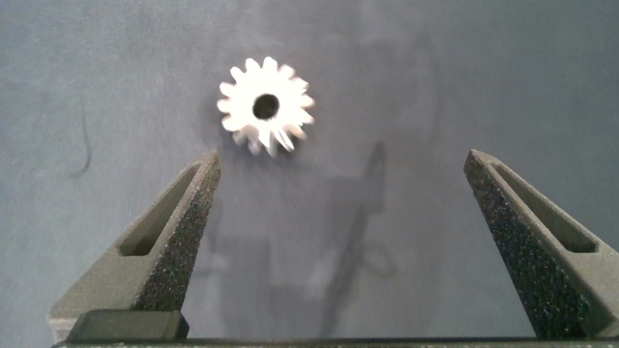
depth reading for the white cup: White cup not visible
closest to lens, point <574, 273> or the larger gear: Point <574, 273>
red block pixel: Not visible
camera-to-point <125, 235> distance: 8.2 centimetres
